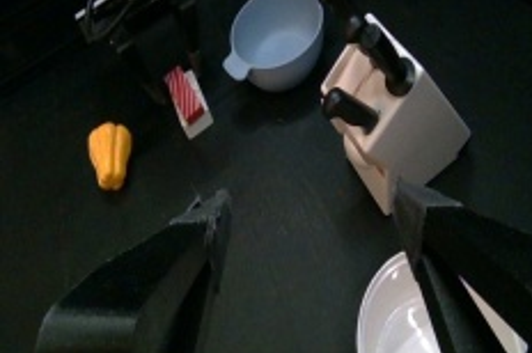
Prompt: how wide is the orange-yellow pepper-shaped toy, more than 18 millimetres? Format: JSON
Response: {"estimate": true}

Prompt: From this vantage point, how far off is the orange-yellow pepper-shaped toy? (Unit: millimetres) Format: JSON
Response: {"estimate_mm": 429}

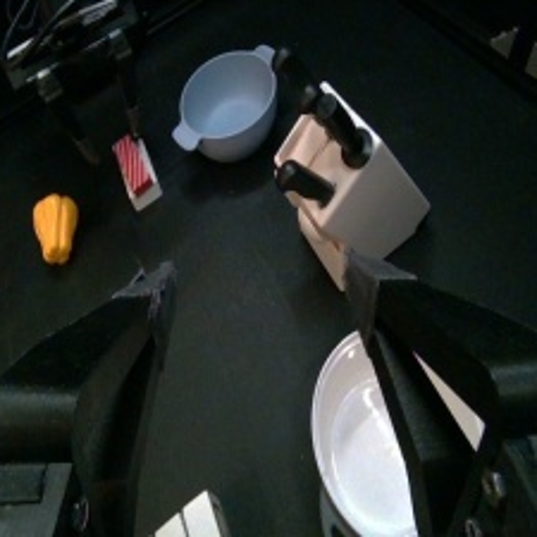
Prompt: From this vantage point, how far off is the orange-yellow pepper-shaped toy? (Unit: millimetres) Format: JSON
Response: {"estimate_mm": 432}

